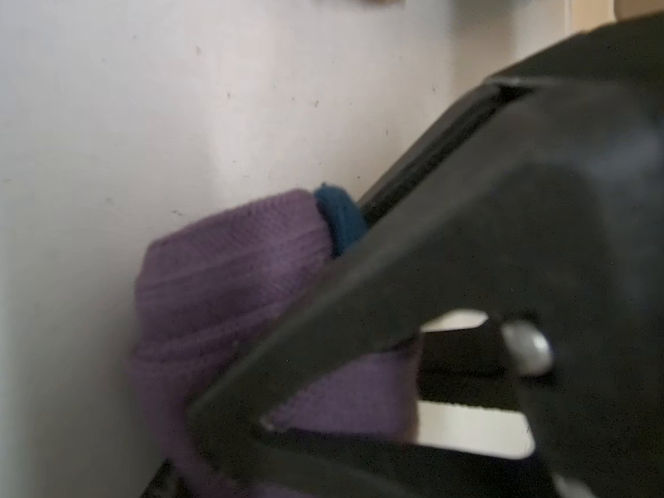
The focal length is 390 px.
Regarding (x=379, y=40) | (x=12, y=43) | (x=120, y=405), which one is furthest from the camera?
(x=379, y=40)

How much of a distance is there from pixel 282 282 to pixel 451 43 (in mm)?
198

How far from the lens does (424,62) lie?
0.640 feet

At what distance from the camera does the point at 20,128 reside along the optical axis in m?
0.07

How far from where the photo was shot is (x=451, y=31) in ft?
0.72

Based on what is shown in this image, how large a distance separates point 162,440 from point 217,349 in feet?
0.09

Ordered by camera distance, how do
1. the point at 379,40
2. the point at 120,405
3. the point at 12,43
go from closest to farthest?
the point at 12,43, the point at 120,405, the point at 379,40

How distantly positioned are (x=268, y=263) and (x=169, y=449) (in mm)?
45

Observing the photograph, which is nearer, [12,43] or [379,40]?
[12,43]

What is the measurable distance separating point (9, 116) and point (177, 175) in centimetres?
3.6

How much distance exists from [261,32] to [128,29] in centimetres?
4.2

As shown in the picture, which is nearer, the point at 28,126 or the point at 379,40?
the point at 28,126

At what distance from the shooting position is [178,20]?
0.09m

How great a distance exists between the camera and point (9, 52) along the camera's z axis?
6.3 centimetres

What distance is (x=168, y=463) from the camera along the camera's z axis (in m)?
0.09

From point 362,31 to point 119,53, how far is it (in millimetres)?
99

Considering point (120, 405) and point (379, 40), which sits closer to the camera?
point (120, 405)

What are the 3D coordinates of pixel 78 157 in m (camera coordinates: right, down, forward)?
(-0.052, -0.018, 0.073)

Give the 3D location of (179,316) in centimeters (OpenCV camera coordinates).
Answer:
(-2.9, 1.2, 7.1)

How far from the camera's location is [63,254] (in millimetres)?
72

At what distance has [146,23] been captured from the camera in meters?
0.08

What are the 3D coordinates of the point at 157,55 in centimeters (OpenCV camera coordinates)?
(-4.1, -4.2, 8.6)

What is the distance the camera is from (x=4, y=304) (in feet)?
0.21
